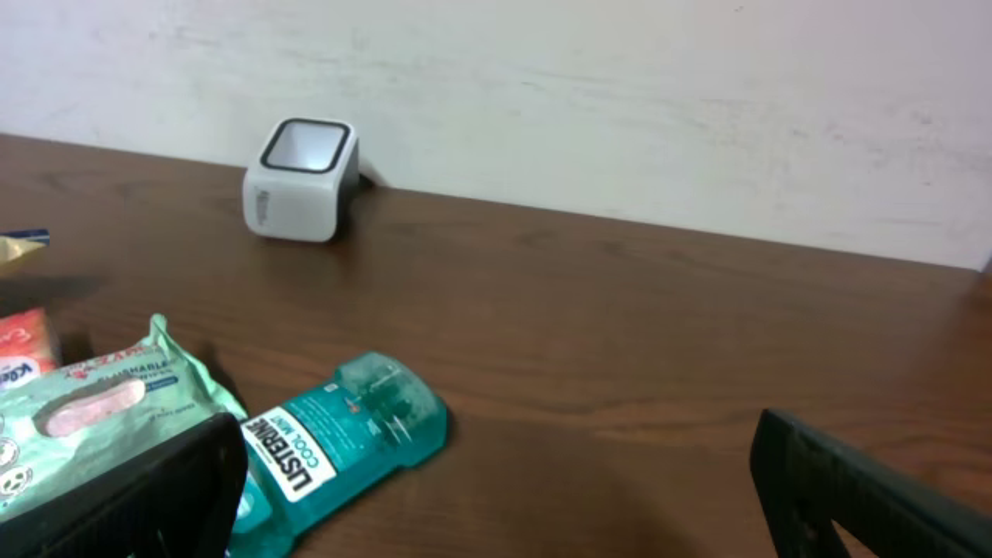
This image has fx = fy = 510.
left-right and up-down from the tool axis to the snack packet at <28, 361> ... 0.25 meters to the left, 0.08 meters down.
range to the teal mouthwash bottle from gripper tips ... 0.19 meters.
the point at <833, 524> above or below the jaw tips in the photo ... Below.
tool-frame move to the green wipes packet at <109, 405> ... 0.19 meters to the left, 0.09 meters down, 0.13 meters forward.
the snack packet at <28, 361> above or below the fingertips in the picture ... Above.
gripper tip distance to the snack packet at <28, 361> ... 0.31 meters.
